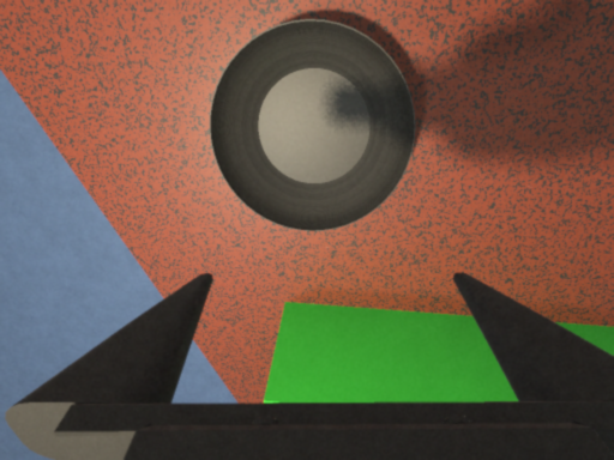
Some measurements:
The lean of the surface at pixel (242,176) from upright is 31°.
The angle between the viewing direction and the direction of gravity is 27°.
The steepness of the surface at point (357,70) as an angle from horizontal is 46°.
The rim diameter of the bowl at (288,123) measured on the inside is 17 centimetres.
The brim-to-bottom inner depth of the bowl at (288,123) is 5 centimetres.
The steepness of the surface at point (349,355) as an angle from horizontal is 90°.
